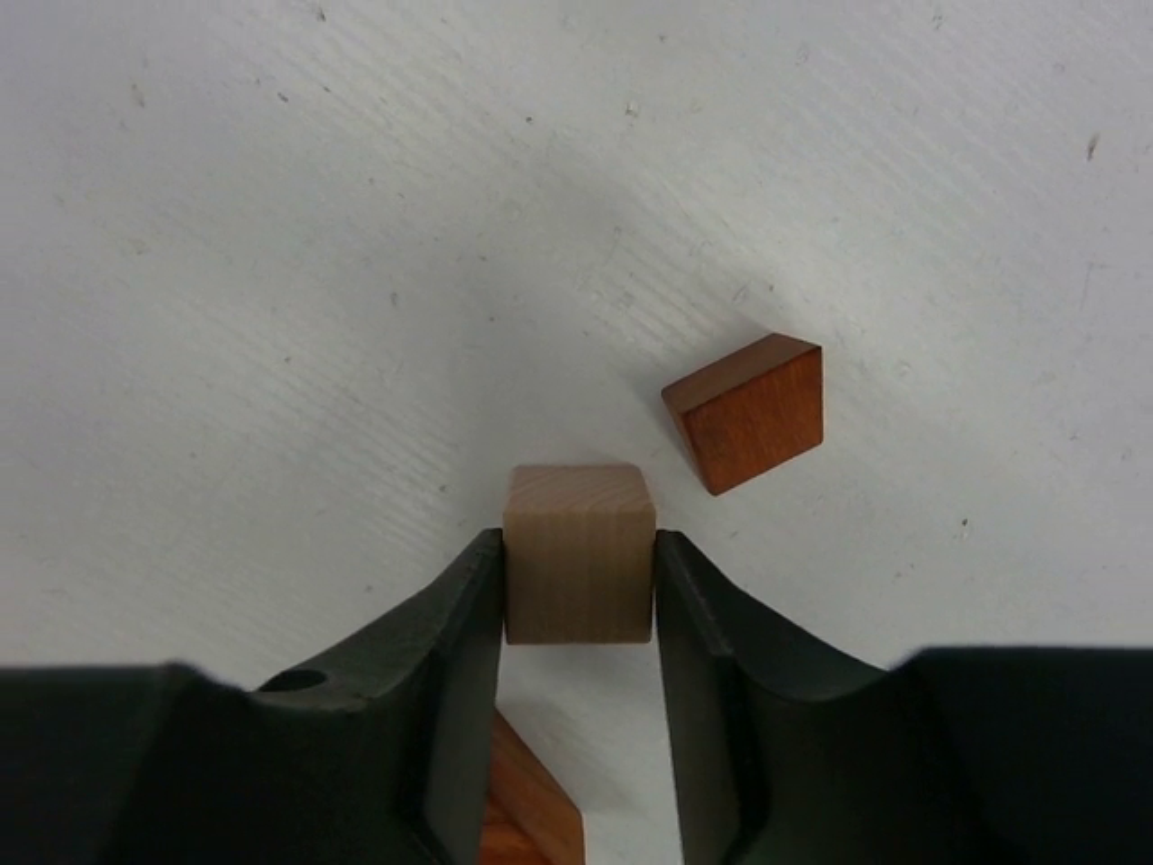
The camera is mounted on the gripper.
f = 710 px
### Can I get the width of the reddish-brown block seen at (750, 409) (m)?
0.030 m

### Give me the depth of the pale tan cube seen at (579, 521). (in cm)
13.3 cm

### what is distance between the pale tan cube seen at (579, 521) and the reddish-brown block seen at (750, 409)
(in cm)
4.1 cm

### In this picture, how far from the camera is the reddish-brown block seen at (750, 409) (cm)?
14.1 cm

